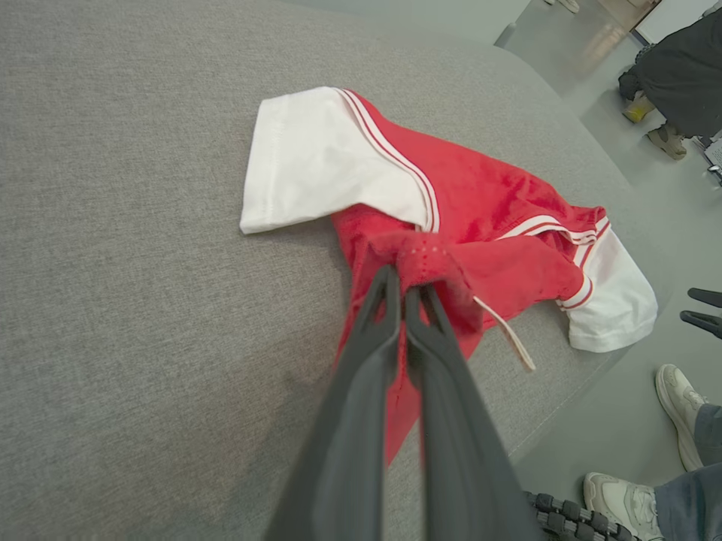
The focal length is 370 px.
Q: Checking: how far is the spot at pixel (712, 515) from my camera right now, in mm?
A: approximately 525 mm
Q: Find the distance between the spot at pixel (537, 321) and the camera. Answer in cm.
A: approximately 29.8 cm
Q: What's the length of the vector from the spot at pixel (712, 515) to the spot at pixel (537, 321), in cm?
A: approximately 58.5 cm
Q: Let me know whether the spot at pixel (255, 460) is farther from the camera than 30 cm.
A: no
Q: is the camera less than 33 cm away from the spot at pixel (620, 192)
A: no
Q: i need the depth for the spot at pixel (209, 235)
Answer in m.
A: approximately 0.207 m
